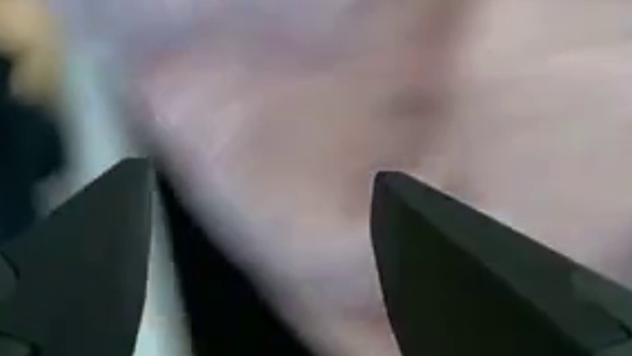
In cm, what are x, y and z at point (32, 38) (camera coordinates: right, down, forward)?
(-19.5, -9.5, 46.7)

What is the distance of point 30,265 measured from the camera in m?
0.070

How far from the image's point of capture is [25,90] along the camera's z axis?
1.467ft

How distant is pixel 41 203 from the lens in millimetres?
409

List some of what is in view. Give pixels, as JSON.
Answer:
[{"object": "pink garment", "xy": [481, 27]}]

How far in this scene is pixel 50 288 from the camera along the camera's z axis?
67 millimetres

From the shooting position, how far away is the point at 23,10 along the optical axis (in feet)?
1.544

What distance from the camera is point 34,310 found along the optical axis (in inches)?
2.47

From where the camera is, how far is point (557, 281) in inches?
3.00

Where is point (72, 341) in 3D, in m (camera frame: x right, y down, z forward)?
(-0.023, 0.015, 0.067)

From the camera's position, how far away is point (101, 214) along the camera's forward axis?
85mm
